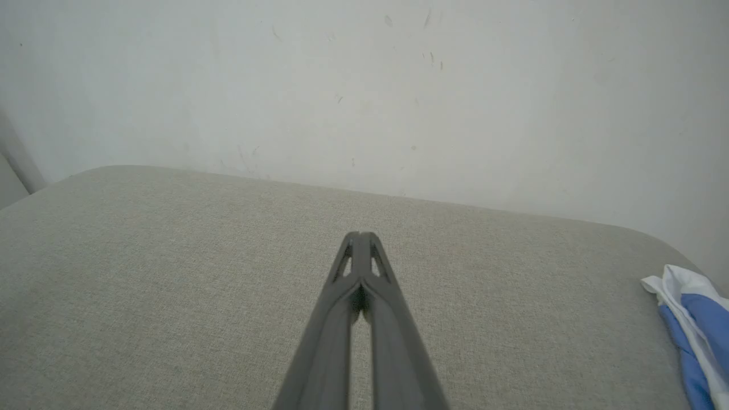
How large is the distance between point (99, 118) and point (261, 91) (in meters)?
0.457

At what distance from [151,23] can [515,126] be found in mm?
711

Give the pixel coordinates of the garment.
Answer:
[692,324]

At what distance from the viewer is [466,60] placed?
461 millimetres

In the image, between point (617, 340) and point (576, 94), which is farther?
point (576, 94)

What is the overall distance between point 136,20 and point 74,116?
14.05 inches

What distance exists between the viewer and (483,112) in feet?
1.654

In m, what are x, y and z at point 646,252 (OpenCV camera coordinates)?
(0.398, 0.067, 0.378)

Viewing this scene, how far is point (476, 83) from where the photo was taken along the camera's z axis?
1.571ft

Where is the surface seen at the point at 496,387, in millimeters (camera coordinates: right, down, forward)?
(101, 139, 209)

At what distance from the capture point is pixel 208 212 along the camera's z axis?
0.375 m

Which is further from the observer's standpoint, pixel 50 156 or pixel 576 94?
pixel 50 156

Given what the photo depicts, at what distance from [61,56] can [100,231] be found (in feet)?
1.827

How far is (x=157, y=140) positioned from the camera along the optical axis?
2.221ft

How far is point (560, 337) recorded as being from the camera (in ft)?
0.806

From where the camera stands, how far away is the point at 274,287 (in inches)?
10.79

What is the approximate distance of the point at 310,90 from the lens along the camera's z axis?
539mm

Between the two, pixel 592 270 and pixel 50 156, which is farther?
pixel 50 156
